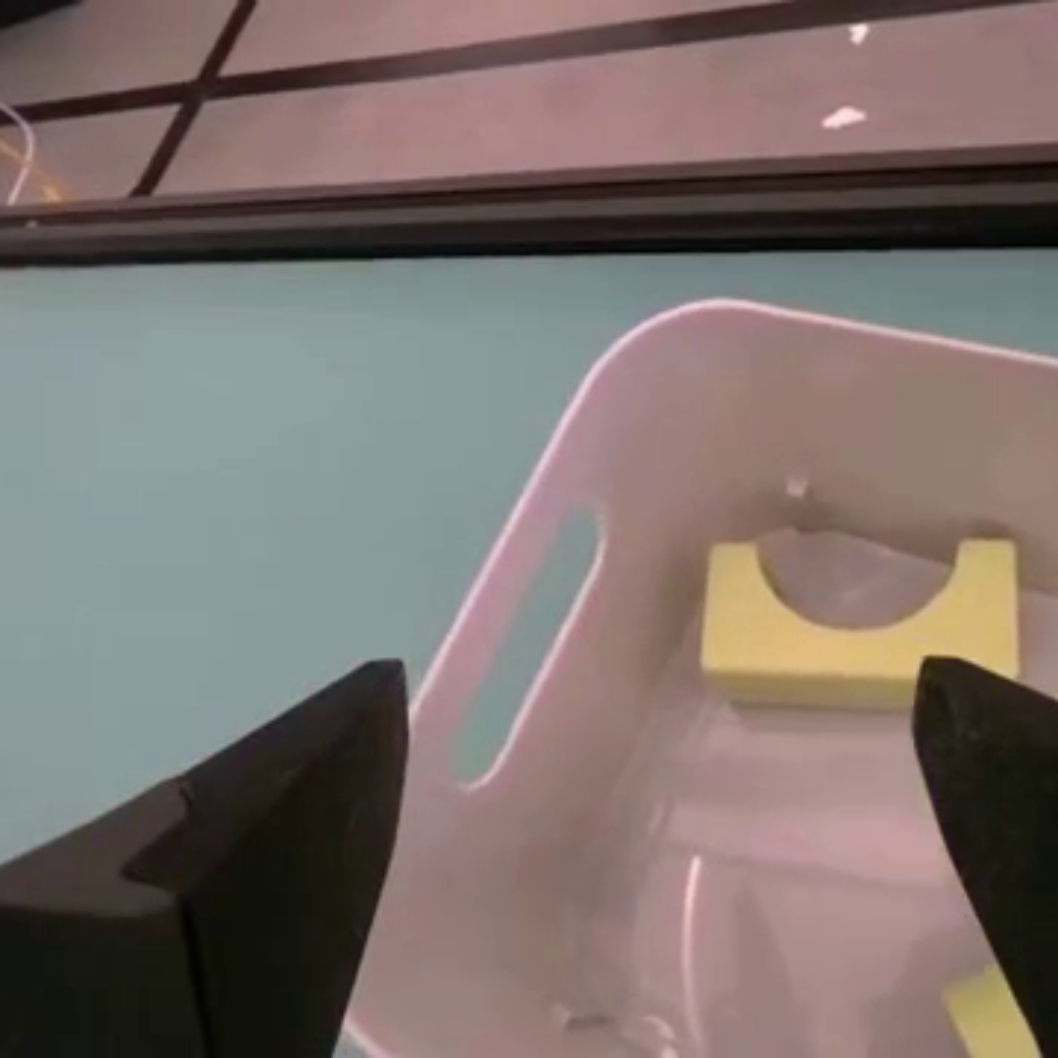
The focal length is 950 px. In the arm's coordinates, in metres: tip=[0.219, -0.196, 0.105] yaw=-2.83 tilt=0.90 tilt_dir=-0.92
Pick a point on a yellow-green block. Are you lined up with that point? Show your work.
Yellow-green block: pixel (780, 659)
Where the gripper would land, going straight down: (823, 845)
Offset right in the picture ≈ 0.001 m
Offset up in the picture ≈ 0.031 m
Picture right, in the arm's axes = (cos(yaw), sin(yaw)) = (cos(-2.83), sin(-2.83)) = (-0.952, -0.307)
Picture up, in the arm's axes = (-sin(yaw), cos(yaw)) = (0.307, -0.952)
Move = offset right × picture right + offset up × picture up = 0.001 × (-0.952, -0.307) + 0.031 × (0.307, -0.952) = (0.009, -0.030) m
New position = tip + move = (0.219, -0.196) + (0.009, -0.030) = (0.228, -0.226) m
Distance to move = √(0.009² + (-0.030)²) = 0.031 m
Lined up (within 0.02 m)? 0.031 ≥ 0.02, so no
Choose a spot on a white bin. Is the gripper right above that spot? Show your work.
White bin: pixel (674, 891)
Where the gripper would land, going straight down: (823, 845)
Offset right in the picture ≈ -0.034 m
Offset up in the picture ≈ -0.008 m
Picture right, in the arm's axes = (cos(yaw), sin(yaw)) = (cos(-2.83), sin(-2.83)) = (-0.952, -0.307)
Picture up, in the arm's axes = (-sin(yaw), cos(yaw)) = (0.307, -0.952)
Move = offset right × picture right + offset up × picture up = -0.034 × (-0.952, -0.307) + (-0.008) × (0.307, -0.952) = (0.030, 0.018) m
New position = tip + move = (0.219, -0.196) + (0.030, 0.018) = (0.249, -0.178) m
Distance to move = √(0.030² + 0.018²) = 0.035 m
Lined up (within 0.02 m)? 0.035 ≥ 0.02, so no
